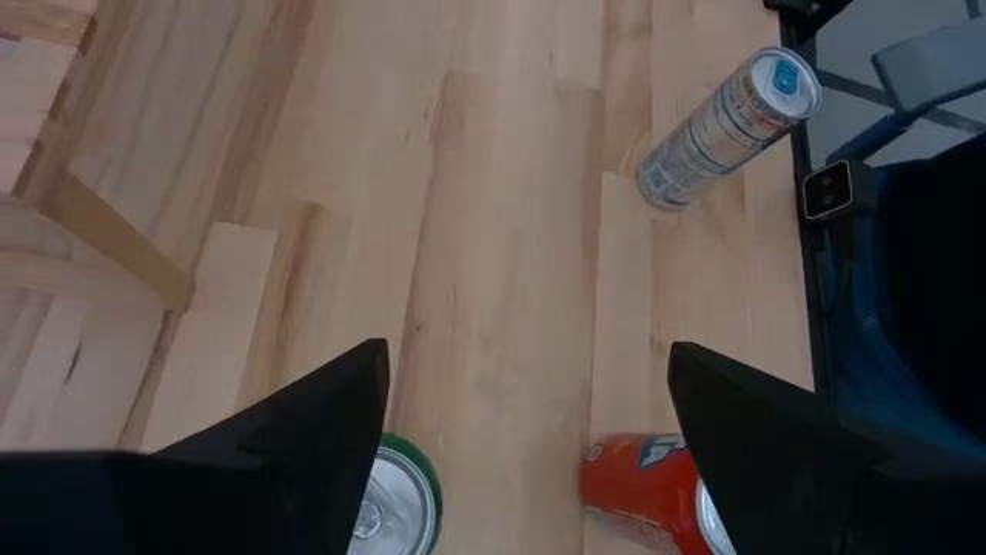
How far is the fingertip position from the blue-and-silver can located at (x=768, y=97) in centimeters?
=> Roughly 27.3 centimetres
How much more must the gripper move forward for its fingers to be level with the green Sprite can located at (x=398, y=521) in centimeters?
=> Roughly 5.3 centimetres
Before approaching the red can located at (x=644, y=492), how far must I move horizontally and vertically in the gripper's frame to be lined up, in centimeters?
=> Right: 6.7 centimetres, then down: 13.6 centimetres
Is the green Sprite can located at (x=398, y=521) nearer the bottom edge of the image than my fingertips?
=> Yes
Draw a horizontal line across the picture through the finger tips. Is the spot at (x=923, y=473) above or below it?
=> Below
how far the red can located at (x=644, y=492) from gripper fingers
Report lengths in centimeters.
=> Roughly 18.7 centimetres
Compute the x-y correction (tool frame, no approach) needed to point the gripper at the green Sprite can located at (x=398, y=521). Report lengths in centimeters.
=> Left: 4.9 centimetres, then down: 9.8 centimetres
